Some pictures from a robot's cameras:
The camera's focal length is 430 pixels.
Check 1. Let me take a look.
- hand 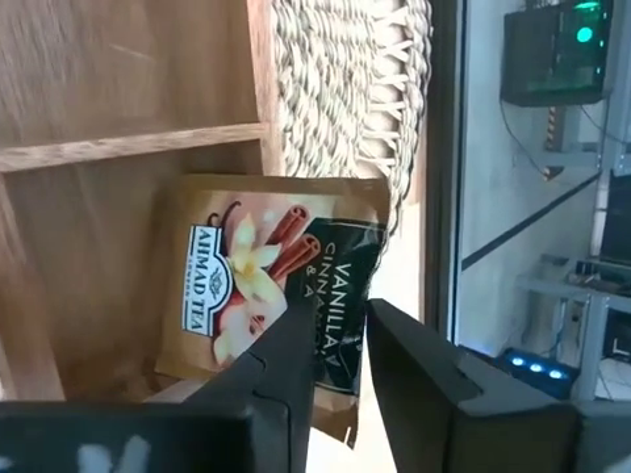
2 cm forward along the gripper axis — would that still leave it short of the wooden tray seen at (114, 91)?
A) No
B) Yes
B
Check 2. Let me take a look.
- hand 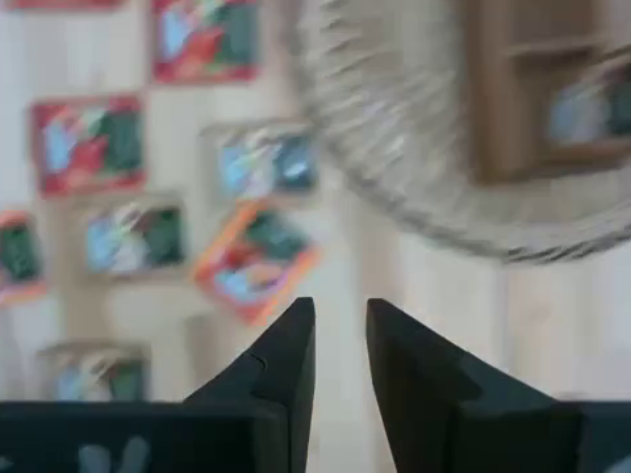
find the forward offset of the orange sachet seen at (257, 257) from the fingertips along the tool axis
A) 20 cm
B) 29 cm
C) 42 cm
A
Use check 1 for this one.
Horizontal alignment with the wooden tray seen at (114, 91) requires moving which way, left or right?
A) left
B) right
A
